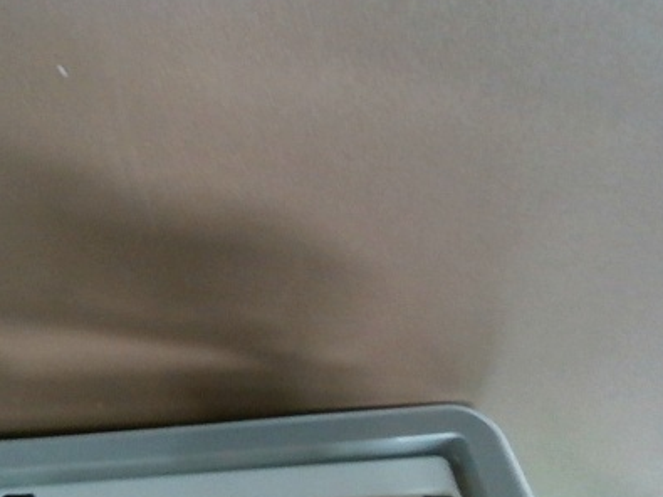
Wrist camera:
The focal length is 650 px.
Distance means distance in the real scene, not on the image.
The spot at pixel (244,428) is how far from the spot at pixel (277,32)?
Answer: About 4.7 inches.
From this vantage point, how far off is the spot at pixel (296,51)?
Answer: About 5.1 inches.
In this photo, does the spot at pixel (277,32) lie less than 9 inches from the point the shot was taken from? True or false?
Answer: True.
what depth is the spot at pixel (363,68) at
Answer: About 5.3 inches.
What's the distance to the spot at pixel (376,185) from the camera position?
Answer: About 6.1 inches.
